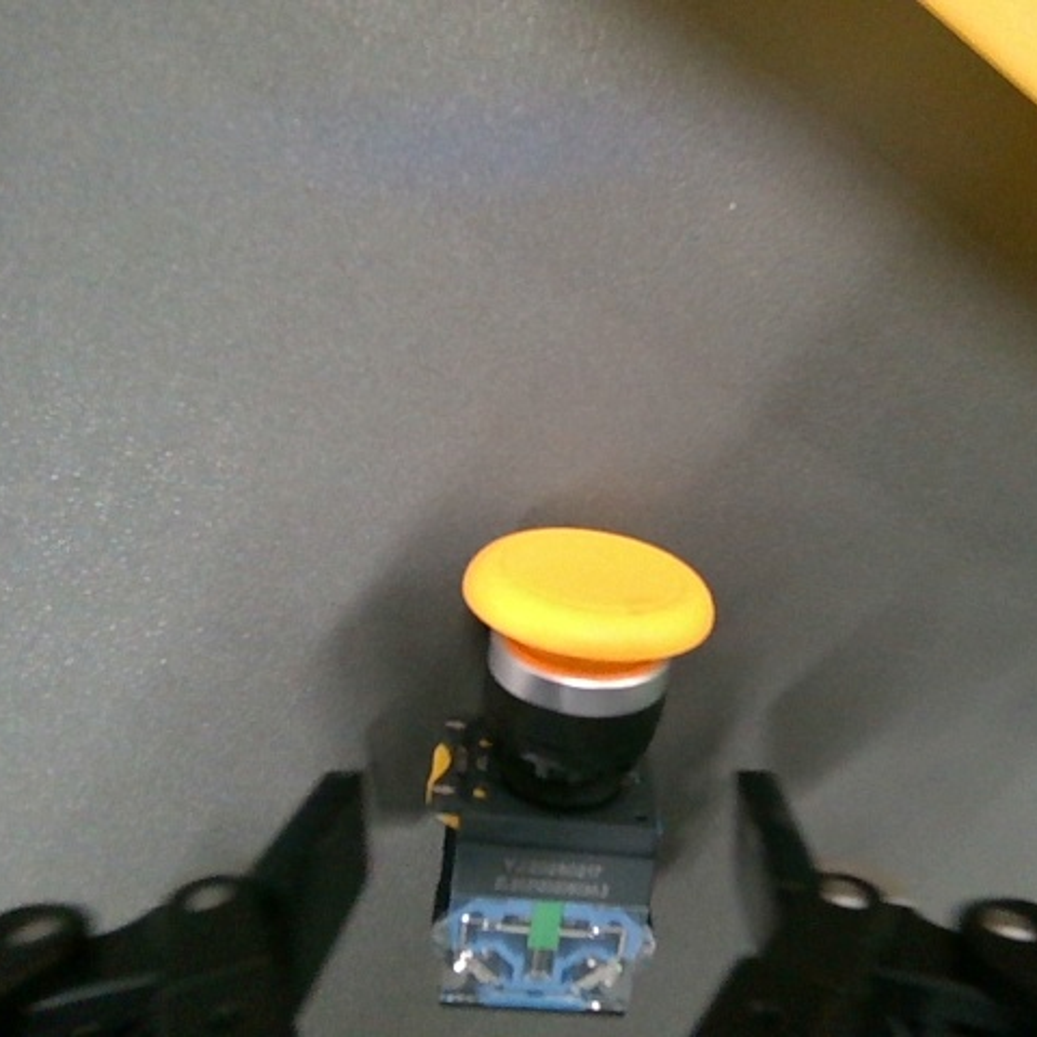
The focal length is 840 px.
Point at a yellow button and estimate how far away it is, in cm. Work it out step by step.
Location: (597, 595)
Endpoints: (463, 582), (714, 607)
Size in the image = √((714 - 463)² + (607 - 582)²) = 252 px
True size ≈ 3.8 cm
Distance from the camera = focal length × true size / size in the image = 840 × 3.8 / 252 = 12.7 cm
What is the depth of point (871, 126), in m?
0.131
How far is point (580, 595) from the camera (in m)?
0.122
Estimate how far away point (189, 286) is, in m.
0.129
